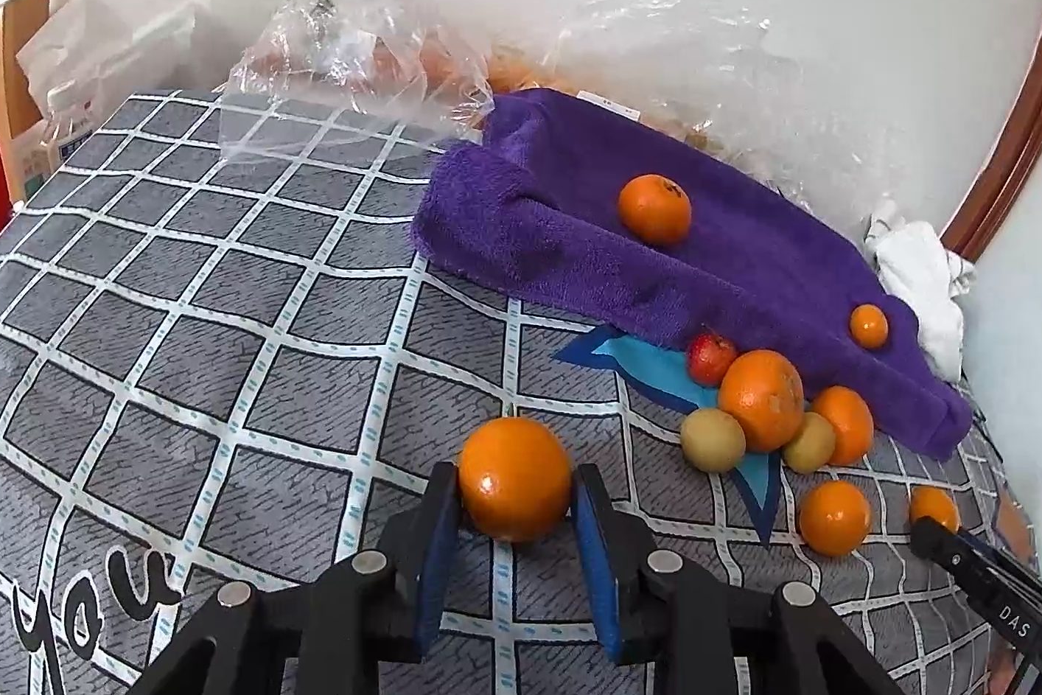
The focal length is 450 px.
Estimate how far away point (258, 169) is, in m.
0.20
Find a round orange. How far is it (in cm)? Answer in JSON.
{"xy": [515, 469], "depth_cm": 10.6}
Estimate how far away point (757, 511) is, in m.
0.15
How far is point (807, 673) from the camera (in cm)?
4.4
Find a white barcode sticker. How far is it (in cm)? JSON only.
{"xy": [630, 113], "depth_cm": 34.1}
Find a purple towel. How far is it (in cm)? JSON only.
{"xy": [515, 214], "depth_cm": 16.1}
